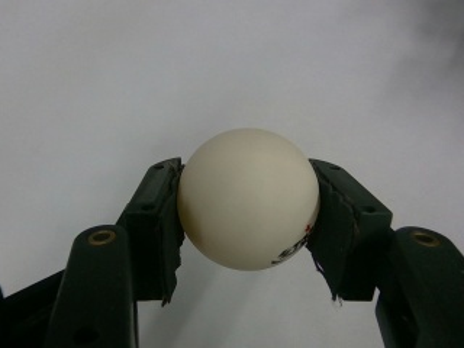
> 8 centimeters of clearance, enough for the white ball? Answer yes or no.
Yes.
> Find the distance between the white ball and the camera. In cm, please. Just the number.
6.9
